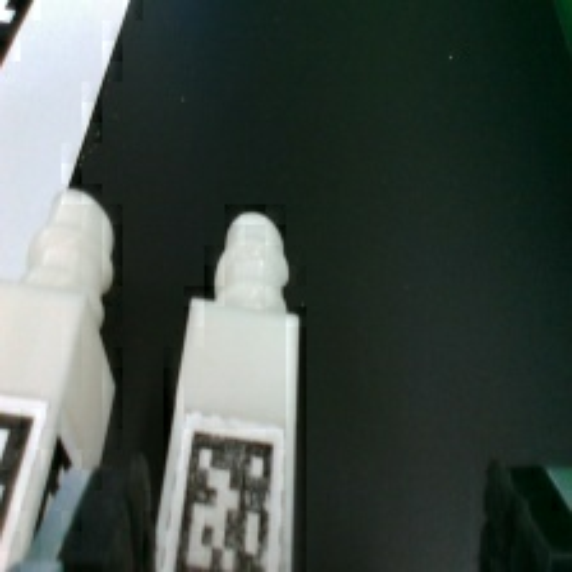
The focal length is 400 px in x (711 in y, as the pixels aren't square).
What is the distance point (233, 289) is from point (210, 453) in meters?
0.031

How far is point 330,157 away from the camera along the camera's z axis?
0.607ft

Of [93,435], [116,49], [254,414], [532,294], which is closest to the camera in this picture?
[254,414]

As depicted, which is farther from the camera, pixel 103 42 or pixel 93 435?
pixel 103 42

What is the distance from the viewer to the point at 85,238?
0.414ft

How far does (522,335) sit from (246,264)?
0.112m

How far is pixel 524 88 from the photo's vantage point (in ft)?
0.717

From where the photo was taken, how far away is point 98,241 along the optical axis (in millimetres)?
129

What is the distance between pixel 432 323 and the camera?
0.157 metres

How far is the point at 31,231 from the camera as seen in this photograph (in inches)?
6.10

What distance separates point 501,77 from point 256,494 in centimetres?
19.9

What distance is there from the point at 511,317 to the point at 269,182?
104 mm

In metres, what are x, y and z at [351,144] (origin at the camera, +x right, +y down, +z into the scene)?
(0.029, -0.036, 0.190)

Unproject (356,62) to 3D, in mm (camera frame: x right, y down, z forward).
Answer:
(35, -65, 212)

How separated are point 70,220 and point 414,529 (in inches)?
4.78

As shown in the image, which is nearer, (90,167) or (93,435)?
(93,435)

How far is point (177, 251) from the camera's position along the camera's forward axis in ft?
0.516

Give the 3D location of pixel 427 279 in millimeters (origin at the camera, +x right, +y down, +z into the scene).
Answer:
(56, 0, 165)

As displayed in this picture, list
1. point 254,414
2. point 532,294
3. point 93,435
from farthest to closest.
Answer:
point 532,294
point 93,435
point 254,414

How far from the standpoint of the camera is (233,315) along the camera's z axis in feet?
0.352

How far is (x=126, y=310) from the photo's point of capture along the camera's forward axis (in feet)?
0.479

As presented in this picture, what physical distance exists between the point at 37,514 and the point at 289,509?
0.189 feet
